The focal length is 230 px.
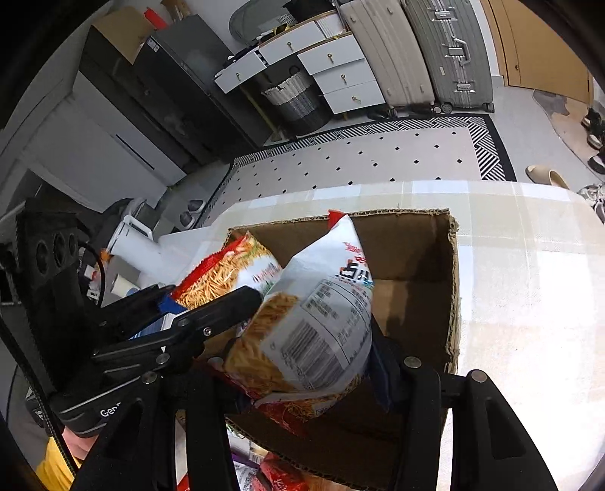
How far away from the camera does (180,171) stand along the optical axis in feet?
8.652

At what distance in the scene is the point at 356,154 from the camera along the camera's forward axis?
1.208 metres

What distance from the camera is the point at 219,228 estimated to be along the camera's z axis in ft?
1.595

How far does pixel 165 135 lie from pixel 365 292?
2.997 m

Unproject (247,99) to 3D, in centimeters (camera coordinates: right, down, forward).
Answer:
(-55.3, -137.7, 158.2)

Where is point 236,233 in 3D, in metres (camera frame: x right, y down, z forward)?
(-0.082, -0.028, 0.240)

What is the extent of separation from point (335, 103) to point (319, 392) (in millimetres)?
1672

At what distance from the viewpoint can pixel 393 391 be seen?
68mm

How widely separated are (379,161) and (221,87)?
133.5 cm

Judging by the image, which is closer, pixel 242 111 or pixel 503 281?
pixel 503 281

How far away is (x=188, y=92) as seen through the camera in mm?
1374

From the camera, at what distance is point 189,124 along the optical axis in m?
1.792

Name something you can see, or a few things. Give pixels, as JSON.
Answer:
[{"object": "box", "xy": [452, 302]}]

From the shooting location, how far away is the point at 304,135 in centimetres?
159.2

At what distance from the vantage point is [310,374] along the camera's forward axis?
8.0 cm

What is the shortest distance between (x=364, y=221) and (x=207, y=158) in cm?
276.1

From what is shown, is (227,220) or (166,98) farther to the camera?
(166,98)

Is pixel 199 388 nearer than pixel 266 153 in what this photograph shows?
Yes
